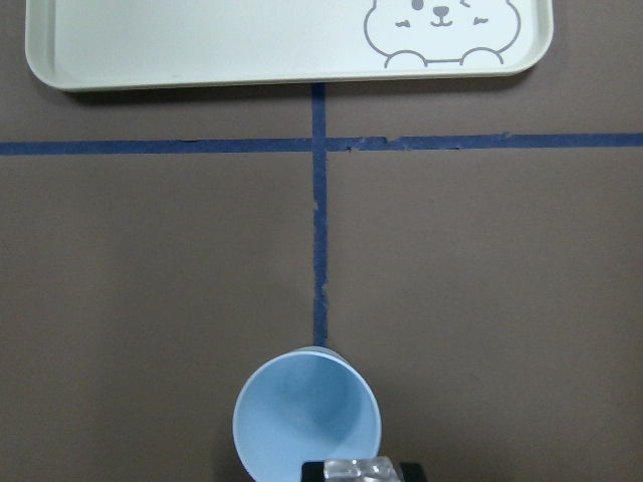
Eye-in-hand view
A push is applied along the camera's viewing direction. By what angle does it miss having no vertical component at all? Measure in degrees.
86

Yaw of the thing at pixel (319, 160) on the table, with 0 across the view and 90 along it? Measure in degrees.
90

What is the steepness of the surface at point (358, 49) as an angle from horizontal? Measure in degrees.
2

